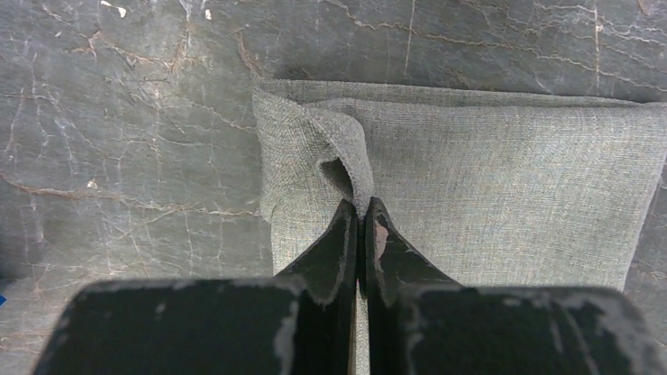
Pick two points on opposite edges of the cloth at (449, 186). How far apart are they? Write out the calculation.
True size ≈ 19.5 cm
Edge pixels: (263, 174), (651, 199)
Size in pixels = √((651 - 263)² + (199 - 174)²) = 389 px
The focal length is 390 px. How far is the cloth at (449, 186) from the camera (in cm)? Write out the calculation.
Distance from the camera = focal length · true size / size in pixels = 390 · 19.5 / 389 = 19.6 cm
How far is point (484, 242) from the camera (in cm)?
20.2
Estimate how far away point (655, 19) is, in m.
0.173
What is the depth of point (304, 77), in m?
0.163
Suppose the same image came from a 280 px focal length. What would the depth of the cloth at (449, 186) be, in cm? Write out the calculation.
Distance from the camera = focal length · true size / size in pixels = 280 · 19.5 / 389 = 14.0 cm
